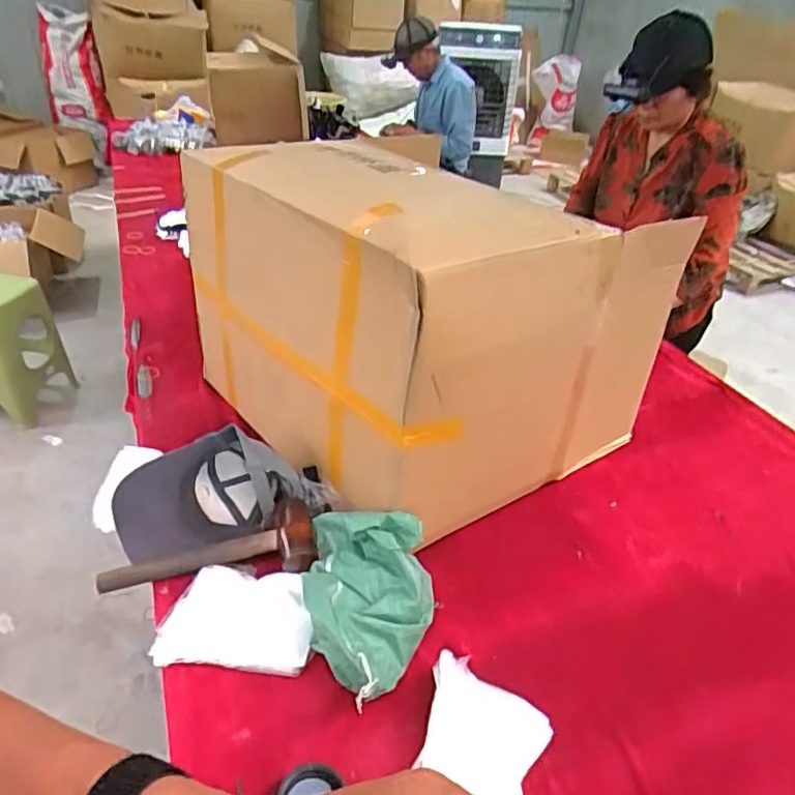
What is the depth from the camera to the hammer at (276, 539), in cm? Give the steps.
Edge pixels: (99, 593), (309, 510)
Actual span parallel to the image plane ≈ 31.0 cm
Span in pixels = sqrt((309 - 99)^2 + (593 - 510)^2) = 226 px
Focal length ≈ 630 px
Distance from the camera = focal length * actual span / span in pixels = 630 * 31.0 / 226 = 86.4 cm
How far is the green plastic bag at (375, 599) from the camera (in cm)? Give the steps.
Edge pixels: (327, 513), (360, 712)
Actual span parallel to the image plane ≈ 25.1 cm
Span in pixels = sqrt((360 - 327)^2 + (712 - 513)^2) = 202 px
Distance from the camera = focal length * actual span / span in pixels = 630 * 25.1 / 202 = 78.3 cm
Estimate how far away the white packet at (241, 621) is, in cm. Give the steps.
Edge pixels: (158, 628), (311, 638)
Actual span parallel to the image plane ≈ 19.7 cm
Span in pixels = sqrt((311 - 158)^2 + (638 - 628)^2) = 153 px
Distance from the camera = focal length * actual span / span in pixels = 630 * 19.7 / 153 = 81.1 cm
